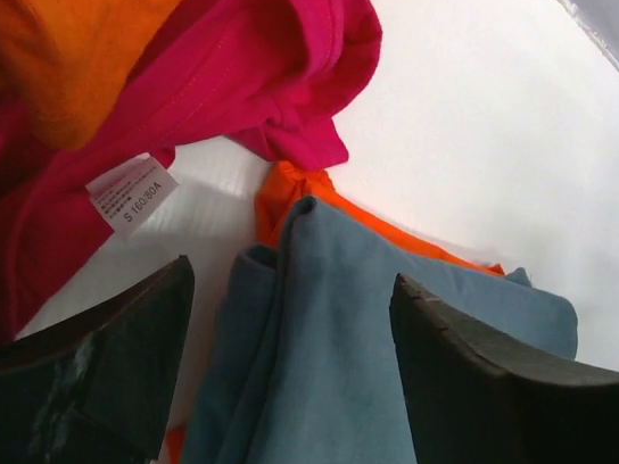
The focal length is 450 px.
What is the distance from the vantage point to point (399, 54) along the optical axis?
0.244 m

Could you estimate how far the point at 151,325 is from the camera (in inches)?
4.61

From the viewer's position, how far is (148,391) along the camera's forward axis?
4.50 inches

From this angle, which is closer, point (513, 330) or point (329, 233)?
point (329, 233)

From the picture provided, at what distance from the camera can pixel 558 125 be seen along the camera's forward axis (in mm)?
360

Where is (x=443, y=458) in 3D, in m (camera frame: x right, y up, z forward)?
(0.029, -0.049, 0.095)

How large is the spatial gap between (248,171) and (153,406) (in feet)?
0.354

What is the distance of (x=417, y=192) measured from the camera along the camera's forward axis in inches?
10.38

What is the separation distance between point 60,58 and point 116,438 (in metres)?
0.078

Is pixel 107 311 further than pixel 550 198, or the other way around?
pixel 550 198

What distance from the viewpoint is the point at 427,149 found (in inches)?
10.43

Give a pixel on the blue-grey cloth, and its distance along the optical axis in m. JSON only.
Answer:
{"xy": [361, 380], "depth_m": 0.179}

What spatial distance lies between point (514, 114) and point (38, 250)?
1.017 feet

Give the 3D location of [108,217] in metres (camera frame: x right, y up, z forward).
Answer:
(-0.062, 0.004, 0.136)

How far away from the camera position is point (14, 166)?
0.120 meters

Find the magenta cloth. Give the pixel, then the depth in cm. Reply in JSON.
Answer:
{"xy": [233, 63], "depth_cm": 15.9}

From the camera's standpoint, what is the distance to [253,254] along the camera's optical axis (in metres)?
0.162

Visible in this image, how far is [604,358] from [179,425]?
1.520 feet

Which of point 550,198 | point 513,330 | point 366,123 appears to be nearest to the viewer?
point 366,123
